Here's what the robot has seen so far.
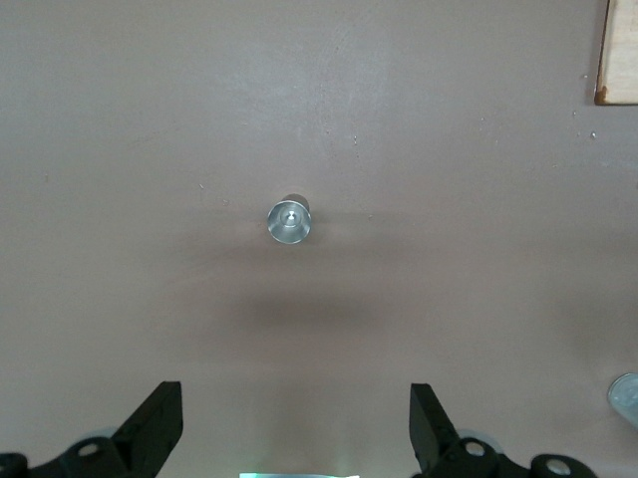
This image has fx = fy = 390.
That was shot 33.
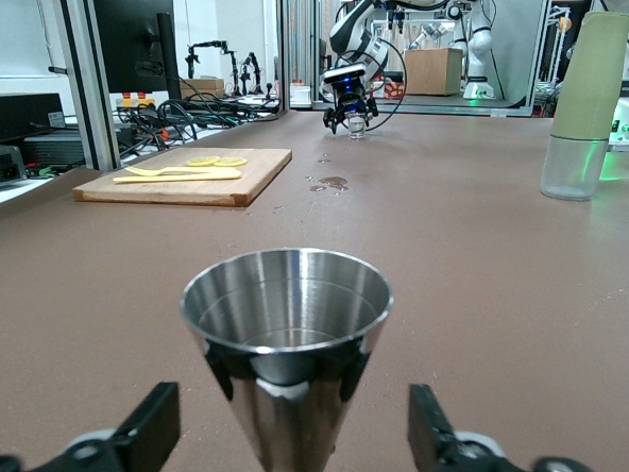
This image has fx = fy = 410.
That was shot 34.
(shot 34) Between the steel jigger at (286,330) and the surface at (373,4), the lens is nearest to the steel jigger at (286,330).
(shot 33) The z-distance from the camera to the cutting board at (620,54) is 0.482 metres.
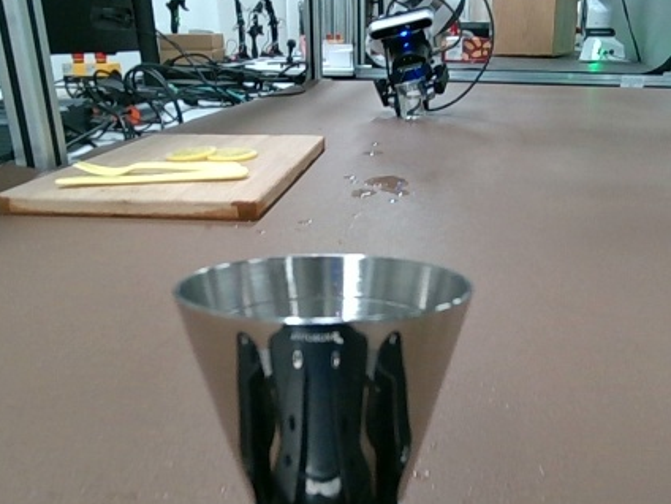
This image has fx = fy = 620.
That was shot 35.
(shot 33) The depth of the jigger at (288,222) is 0.426 metres.
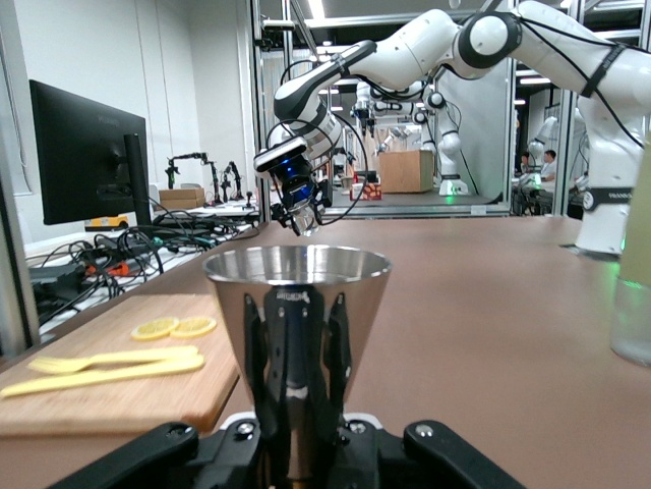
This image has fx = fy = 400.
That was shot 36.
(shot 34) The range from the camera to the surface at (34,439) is 0.196 metres.
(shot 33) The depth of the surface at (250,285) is 0.559 metres.
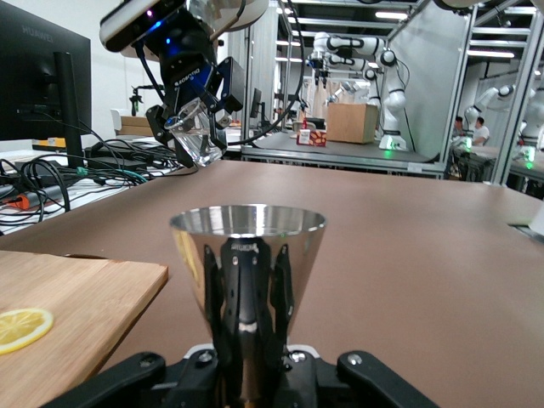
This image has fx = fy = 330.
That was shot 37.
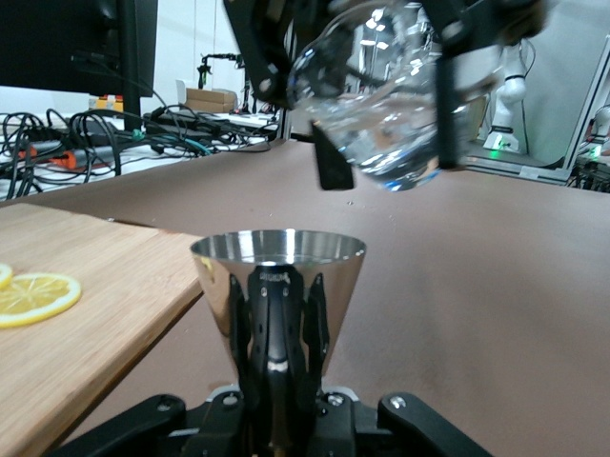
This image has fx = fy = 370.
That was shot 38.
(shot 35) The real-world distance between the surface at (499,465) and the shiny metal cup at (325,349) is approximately 0.177 metres.
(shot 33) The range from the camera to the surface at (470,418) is 0.617 metres.
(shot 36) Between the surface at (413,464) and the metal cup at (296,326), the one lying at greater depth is the surface at (413,464).
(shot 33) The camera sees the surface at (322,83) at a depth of 0.499 metres.
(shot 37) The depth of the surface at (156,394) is 0.093 metres.
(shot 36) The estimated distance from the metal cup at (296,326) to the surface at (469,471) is 0.054 metres.
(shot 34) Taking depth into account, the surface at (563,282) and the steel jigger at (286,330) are 0.315 metres apart.
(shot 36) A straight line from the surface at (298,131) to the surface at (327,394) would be 0.774 metres long.
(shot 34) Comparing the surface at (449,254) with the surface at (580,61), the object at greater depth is the surface at (580,61).
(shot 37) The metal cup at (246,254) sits 0.094 metres from the camera.
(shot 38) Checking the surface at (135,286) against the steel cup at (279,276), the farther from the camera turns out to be the surface at (135,286).
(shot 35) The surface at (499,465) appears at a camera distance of 0.231 metres.
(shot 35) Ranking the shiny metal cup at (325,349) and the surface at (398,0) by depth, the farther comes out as the surface at (398,0).
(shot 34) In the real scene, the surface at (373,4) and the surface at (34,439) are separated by 1.201 metres, point to point.
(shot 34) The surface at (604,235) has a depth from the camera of 0.439 metres.
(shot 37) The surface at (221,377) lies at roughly 0.110 metres from the camera.
